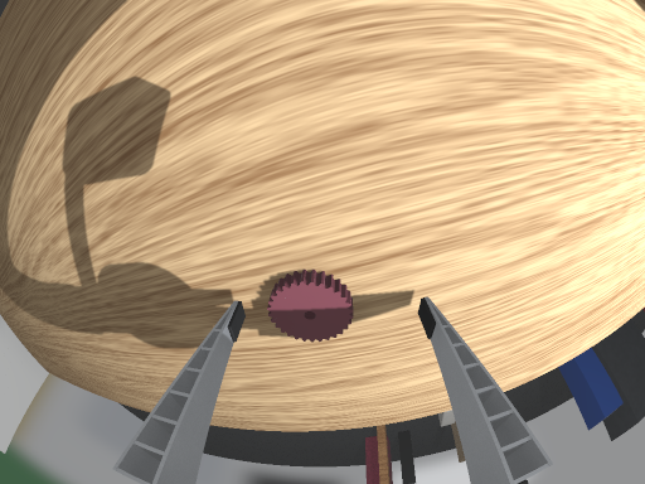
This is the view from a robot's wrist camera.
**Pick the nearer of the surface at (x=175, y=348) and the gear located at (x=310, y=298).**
the gear located at (x=310, y=298)

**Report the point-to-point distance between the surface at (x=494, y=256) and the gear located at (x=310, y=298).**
~11.5 centimetres

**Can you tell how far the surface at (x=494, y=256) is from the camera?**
~13.2 centimetres

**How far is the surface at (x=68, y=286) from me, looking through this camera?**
~17.8 centimetres

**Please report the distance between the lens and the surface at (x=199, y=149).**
~11.1 centimetres

